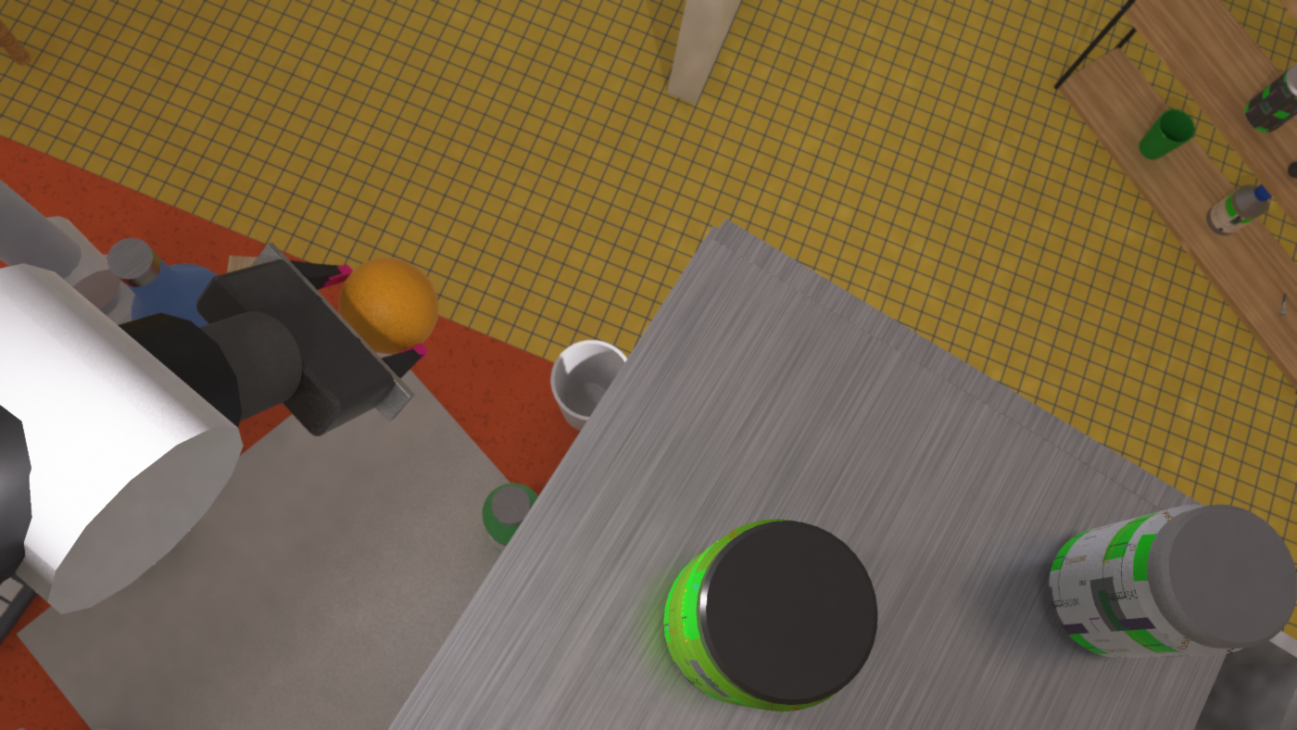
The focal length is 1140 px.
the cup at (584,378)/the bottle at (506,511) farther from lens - the cup
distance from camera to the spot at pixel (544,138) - 213.2 centimetres
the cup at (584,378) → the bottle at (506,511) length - 21.7 centimetres
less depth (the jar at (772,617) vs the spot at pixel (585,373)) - the jar at (772,617)
